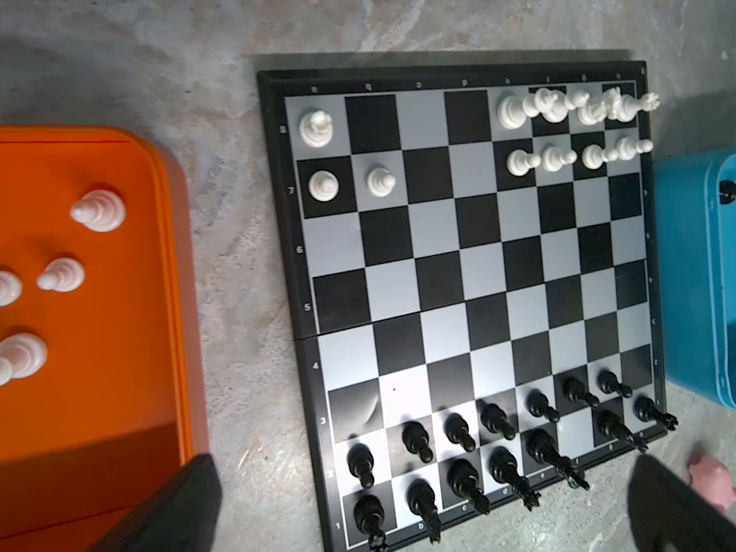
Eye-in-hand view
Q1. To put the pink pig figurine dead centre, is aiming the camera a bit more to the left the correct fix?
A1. no

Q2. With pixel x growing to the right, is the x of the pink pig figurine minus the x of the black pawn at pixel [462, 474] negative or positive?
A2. positive

